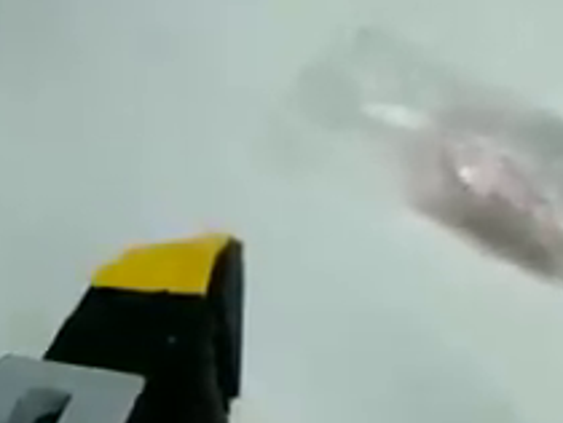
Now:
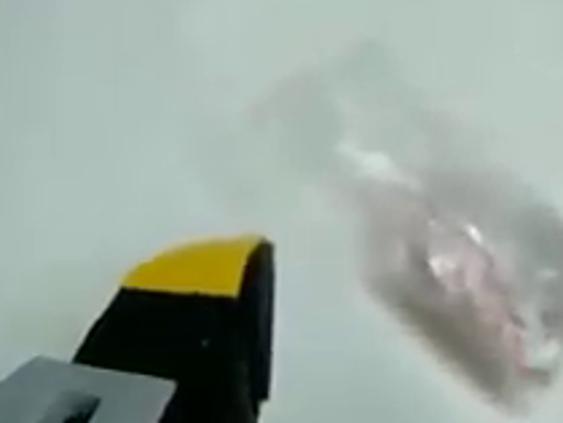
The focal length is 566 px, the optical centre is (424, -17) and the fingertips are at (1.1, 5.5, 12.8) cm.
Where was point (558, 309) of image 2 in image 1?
out of view
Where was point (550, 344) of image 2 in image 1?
out of view
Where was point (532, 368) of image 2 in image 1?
out of view
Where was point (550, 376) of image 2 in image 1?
out of view
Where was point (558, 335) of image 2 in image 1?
out of view
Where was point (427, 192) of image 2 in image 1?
[447, 124]
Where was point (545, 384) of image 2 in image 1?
out of view
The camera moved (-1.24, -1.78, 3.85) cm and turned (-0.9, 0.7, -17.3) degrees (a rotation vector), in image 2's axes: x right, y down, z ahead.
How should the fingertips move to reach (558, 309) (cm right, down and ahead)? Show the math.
Match in image 1: out of view, so can't triangulate
Depth ≈ 16.6 cm
Right of the camera ≈ 4.6 cm
Down from the camera ≈ 11.1 cm
Offset = (right, down, depth) - fingertips = (4.6, 11.1, 16.6) - (1.1, 5.5, 12.8) = (3.5, 5.6, 3.8) cm
Between the fingers? no
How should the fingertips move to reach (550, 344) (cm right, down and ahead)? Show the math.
Match in image 1: out of view, so can't triangulate
Depth ≈ 15.0 cm
Right of the camera ≈ 4.0 cm
Down from the camera ≈ 11.5 cm
Offset = (right, down, depth) - fingertips = (4.0, 11.5, 15.0) - (1.1, 5.5, 12.8) = (2.9, 6.0, 2.2) cm
Between the fingers? no
